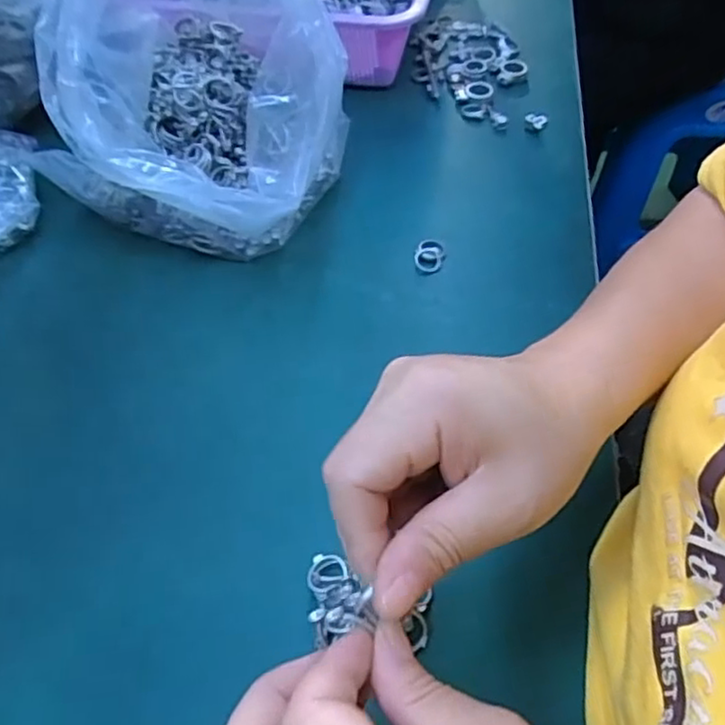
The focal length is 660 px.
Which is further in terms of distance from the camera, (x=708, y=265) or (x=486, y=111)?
(x=486, y=111)

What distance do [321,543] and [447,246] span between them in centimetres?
23.2

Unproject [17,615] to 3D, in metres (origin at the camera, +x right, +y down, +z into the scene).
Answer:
(-0.167, 0.123, 0.350)

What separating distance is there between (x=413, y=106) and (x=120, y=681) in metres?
0.478

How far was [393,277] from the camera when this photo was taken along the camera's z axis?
46.2 centimetres

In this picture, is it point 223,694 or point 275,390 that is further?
point 275,390

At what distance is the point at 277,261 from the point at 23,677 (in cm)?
28.1

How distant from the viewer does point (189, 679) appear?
1.047 feet

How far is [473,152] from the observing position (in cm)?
53.9

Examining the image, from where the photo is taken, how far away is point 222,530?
1.181 feet

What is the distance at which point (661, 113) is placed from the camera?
96.1 centimetres

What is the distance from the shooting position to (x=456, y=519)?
0.215 meters

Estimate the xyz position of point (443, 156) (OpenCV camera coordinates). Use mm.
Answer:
(70, -175, 540)

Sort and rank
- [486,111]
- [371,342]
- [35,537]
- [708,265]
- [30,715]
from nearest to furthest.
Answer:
[708,265], [30,715], [35,537], [371,342], [486,111]

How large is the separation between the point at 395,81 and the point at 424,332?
0.929ft

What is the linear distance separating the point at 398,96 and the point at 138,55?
0.224 m

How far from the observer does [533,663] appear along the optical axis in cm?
30.4

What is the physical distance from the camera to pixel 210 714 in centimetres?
30.7

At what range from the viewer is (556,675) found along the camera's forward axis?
0.984 feet

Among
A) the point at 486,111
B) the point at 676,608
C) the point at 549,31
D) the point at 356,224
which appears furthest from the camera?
the point at 549,31

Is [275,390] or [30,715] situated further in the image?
[275,390]

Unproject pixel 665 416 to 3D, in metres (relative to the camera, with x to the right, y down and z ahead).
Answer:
(0.122, 0.021, 0.253)

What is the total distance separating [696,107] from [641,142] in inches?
3.72
